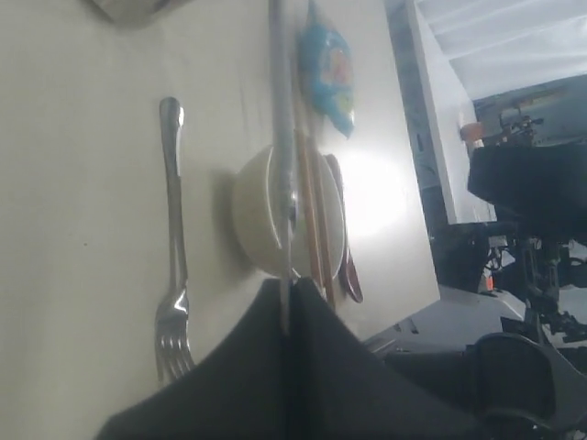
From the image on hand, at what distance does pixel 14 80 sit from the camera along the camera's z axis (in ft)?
0.733

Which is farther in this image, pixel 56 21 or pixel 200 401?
pixel 56 21

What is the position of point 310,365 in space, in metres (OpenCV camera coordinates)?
(0.003, 0.027, 0.075)

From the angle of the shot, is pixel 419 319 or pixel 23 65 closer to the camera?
pixel 23 65

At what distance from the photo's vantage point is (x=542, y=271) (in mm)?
1789

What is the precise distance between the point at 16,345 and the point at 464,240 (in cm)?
191.5

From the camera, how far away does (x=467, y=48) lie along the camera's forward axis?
1.923 meters

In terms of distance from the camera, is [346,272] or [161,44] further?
[346,272]

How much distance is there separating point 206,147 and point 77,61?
0.363 feet

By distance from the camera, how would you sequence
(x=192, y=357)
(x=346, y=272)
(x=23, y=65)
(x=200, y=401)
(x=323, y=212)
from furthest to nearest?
(x=346, y=272) > (x=323, y=212) > (x=192, y=357) > (x=23, y=65) > (x=200, y=401)

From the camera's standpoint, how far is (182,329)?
0.933 feet

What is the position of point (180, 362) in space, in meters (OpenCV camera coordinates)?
(-0.068, 0.099, 0.276)

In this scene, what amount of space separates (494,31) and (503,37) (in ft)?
0.271

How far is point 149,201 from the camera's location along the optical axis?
0.932ft

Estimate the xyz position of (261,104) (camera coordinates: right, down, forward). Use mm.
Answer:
(-30, -93, 437)

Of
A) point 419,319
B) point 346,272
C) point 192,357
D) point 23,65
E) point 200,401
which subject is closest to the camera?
point 200,401

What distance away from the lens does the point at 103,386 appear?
23.1 cm

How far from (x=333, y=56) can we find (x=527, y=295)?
5.424 ft

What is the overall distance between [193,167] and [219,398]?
27.8 centimetres

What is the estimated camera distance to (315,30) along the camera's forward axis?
533mm

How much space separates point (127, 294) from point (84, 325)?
0.030 m

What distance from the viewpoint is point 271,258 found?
31.6cm

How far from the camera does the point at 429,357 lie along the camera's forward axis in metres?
0.489
